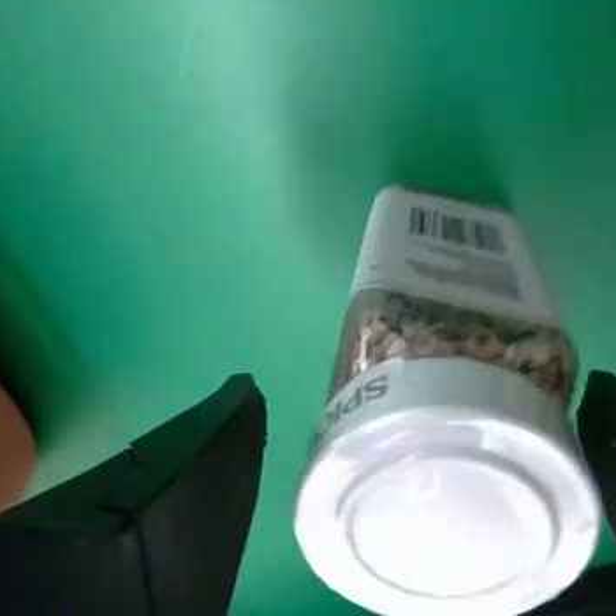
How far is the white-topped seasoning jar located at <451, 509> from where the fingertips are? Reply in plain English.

The Euclidean distance from the gripper fingertips to the white-topped seasoning jar located at <451, 509> is 3.4 centimeters.

